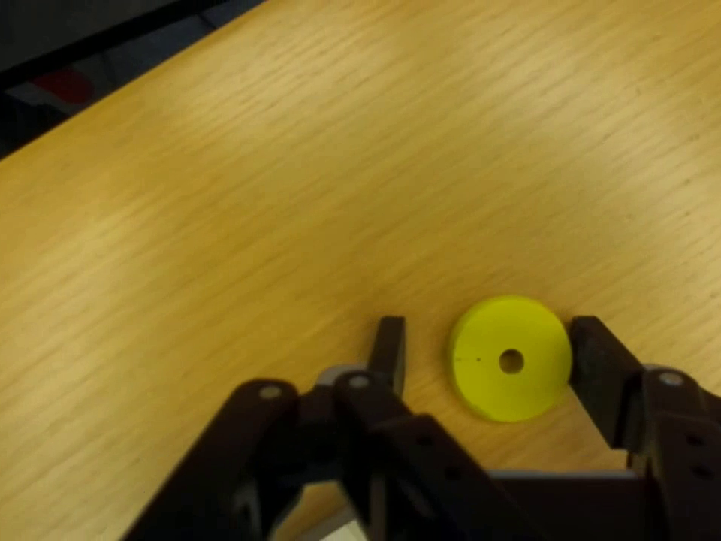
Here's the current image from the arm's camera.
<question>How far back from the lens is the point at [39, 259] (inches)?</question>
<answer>Around 7 inches.</answer>
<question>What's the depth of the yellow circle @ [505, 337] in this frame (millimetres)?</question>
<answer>Around 160 millimetres.</answer>
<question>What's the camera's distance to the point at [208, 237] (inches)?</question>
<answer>Estimated at 7 inches.</answer>
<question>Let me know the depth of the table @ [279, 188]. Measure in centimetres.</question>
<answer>Roughly 17 centimetres.</answer>
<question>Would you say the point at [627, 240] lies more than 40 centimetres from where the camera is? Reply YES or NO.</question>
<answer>NO</answer>
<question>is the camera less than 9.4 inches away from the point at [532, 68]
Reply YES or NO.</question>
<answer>YES</answer>
